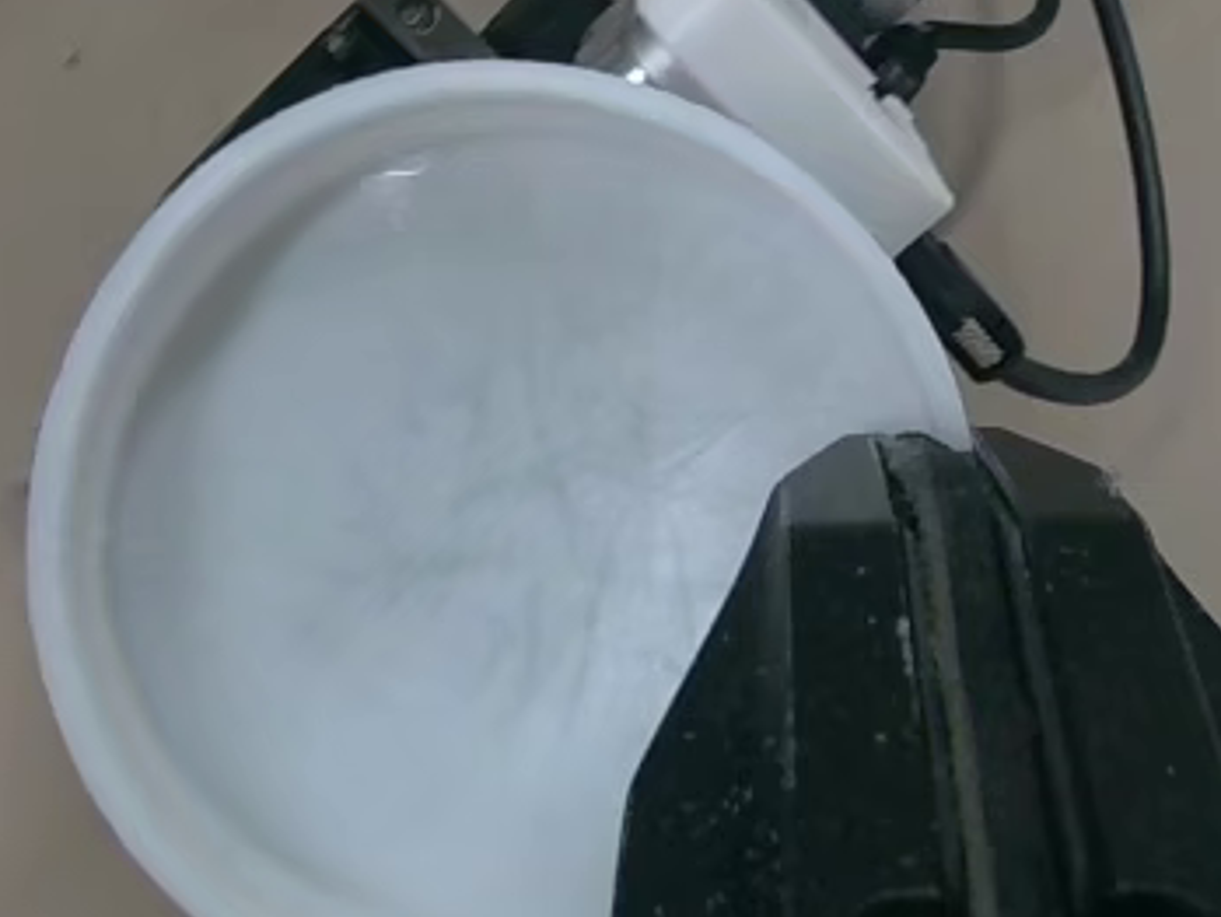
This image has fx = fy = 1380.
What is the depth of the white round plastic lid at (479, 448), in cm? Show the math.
True size ≈ 6.4 cm
Edge pixels: (186, 904), (698, 109)
Apparent size = √((698 − 186)² + (904 − 109)²) = 946 px
Distance from the camera = focal length × true size / apparent size = 1380 × 6.4 / 946 = 9.3 cm
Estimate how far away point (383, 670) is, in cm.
10.2
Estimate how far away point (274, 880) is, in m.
0.09
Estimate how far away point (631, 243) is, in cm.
10.3
